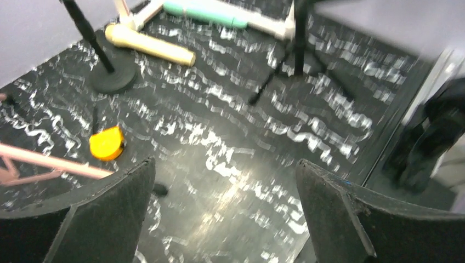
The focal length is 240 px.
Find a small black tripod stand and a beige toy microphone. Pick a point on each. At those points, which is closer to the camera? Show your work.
Small black tripod stand: pixel (298, 46), depth ≈ 33.6 cm
Beige toy microphone: pixel (125, 38), depth ≈ 56.4 cm
Compare the depths: 33.6 < 56.4
Closer to the camera: small black tripod stand
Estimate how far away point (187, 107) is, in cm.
50.4
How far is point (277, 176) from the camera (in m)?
0.429
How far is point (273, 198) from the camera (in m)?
0.409
